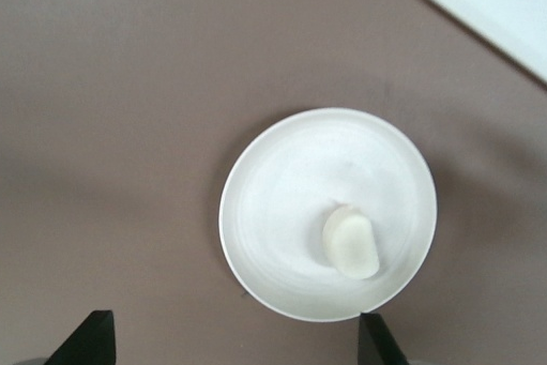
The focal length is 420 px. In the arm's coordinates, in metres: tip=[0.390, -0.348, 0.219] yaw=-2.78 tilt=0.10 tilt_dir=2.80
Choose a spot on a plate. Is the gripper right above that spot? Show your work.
Plate: pixel (279, 197)
Spot straight below the gripper: (233, 213)
Offset right in the picture: about 0.043 m
Offset up in the picture: about 0.012 m
Picture right, in the arm's axes = (cos(yaw), sin(yaw)) = (cos(-2.78), sin(-2.78)) = (-0.935, -0.354)
Picture up, in the arm's axes = (-sin(yaw), cos(yaw)) = (0.354, -0.935)
Move = offset right * picture right + offset up * picture up = 0.043 * (-0.935, -0.354) + 0.012 * (0.354, -0.935) = (-0.036, -0.026) m
Target = tip + move = (0.390, -0.348) + (-0.036, -0.026) = (0.354, -0.374) m
Length of the move = sqrt((-0.036)^2 + (-0.026)^2) = 0.044 m
Lined up (within 0.02 m)? 0.044 >= 0.02, so no
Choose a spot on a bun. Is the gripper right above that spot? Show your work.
Bun: pixel (352, 244)
Spot straight below the gripper: (233, 213)
Offset right in the picture: about 0.103 m
Offset up in the picture: about -0.027 m
Picture right, in the arm's axes = (cos(yaw), sin(yaw)) = (cos(-2.78), sin(-2.78)) = (-0.935, -0.354)
Picture up, in the arm's axes = (-sin(yaw), cos(yaw)) = (0.354, -0.935)
Move = offset right * picture right + offset up * picture up = 0.103 * (-0.935, -0.354) + (-0.027) * (0.354, -0.935) = (-0.106, -0.011) m
Target = tip + move = (0.390, -0.348) + (-0.106, -0.011) = (0.284, -0.359) m
Length of the move = sqrt((-0.106)^2 + (-0.011)^2) = 0.107 m
Lined up (within 0.02 m)? 0.107 >= 0.02, so no
